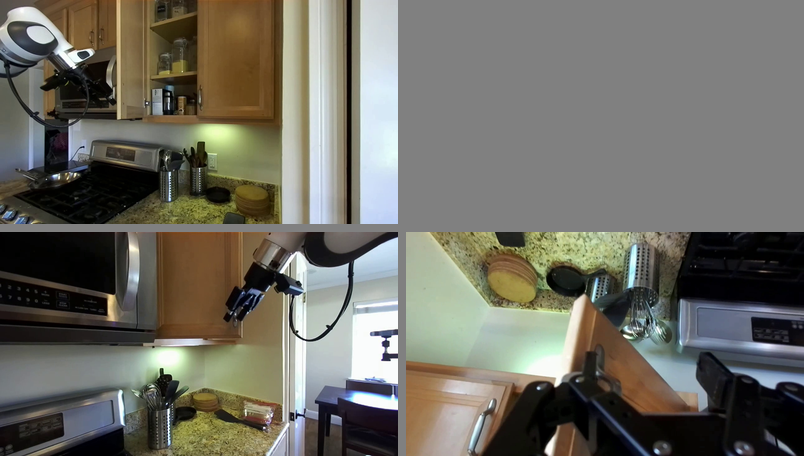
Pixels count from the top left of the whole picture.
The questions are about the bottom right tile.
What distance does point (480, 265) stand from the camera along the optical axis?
876mm

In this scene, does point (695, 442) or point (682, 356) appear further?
point (682, 356)

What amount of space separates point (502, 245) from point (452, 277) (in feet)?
0.653

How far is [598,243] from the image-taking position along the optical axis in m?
0.752

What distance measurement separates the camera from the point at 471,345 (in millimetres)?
906

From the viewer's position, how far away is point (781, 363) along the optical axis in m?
0.710

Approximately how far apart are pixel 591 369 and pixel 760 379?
2.740 ft

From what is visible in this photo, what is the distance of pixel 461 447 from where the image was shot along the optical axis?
430mm

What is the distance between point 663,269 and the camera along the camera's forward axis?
0.813 meters

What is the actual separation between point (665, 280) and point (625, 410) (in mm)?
843

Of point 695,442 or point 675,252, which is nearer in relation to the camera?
point 695,442

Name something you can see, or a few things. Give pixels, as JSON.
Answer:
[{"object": "handle", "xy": [601, 356]}]

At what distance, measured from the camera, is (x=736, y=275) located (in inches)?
30.37

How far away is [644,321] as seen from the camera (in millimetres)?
748

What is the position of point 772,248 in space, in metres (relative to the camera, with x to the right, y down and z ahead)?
(0.489, -0.283, 0.673)

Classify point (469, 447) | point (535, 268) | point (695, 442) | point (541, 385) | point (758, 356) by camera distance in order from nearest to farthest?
point (695, 442) < point (541, 385) < point (469, 447) < point (758, 356) < point (535, 268)

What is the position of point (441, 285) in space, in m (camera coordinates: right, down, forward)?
(-0.532, -0.190, 0.734)
